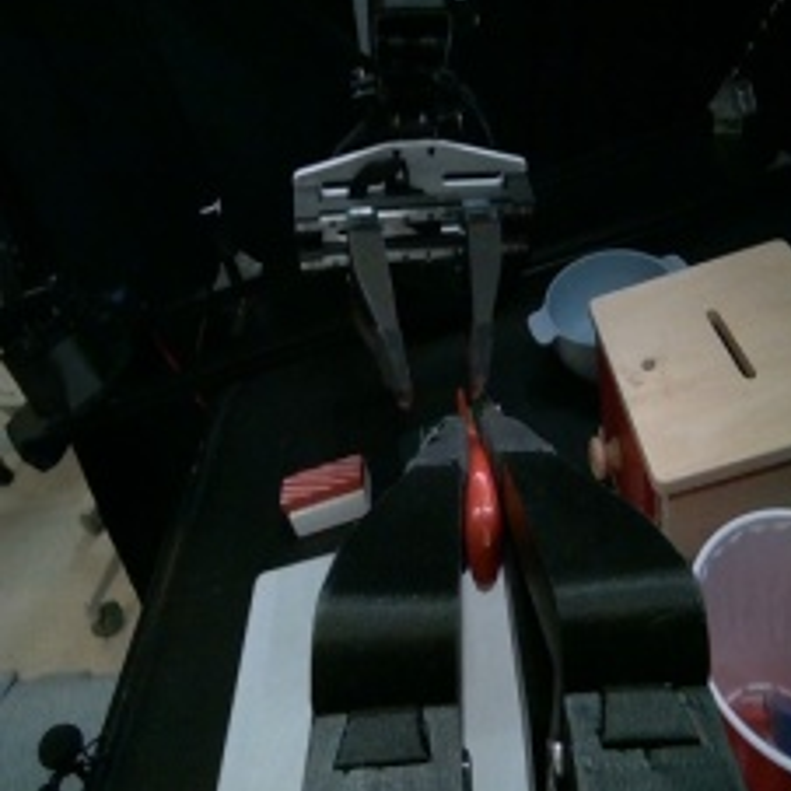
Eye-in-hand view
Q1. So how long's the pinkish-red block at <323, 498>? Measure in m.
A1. Somewhere around 0.083 metres.

